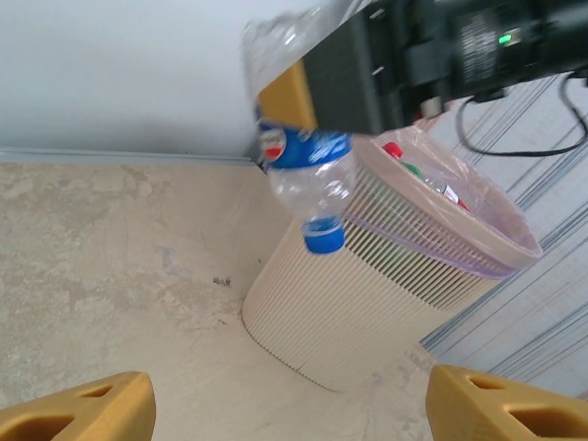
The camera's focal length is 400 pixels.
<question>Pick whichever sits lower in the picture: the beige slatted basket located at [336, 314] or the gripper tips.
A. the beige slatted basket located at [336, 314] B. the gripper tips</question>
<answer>B.</answer>
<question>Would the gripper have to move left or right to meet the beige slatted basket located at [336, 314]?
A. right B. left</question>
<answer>A.</answer>
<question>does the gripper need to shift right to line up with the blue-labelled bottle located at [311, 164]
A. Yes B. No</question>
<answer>A.</answer>
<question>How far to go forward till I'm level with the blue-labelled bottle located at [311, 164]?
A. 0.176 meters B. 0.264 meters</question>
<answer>A.</answer>
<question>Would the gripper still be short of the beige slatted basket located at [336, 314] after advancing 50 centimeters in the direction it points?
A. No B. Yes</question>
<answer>A.</answer>
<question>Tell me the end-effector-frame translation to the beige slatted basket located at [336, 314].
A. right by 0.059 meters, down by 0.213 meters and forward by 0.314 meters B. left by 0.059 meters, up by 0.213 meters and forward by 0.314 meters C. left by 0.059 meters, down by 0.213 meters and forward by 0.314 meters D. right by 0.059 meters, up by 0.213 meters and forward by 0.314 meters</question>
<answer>A.</answer>
